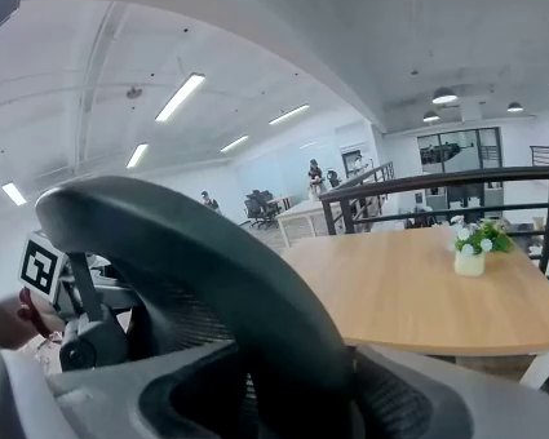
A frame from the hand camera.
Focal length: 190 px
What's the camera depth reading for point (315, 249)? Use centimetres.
112.5 centimeters
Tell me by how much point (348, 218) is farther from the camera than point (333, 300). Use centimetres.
75.8 centimeters
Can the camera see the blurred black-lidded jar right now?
no
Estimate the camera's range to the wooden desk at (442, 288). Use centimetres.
45.4 centimeters
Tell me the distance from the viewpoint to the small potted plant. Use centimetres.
41.4 centimeters
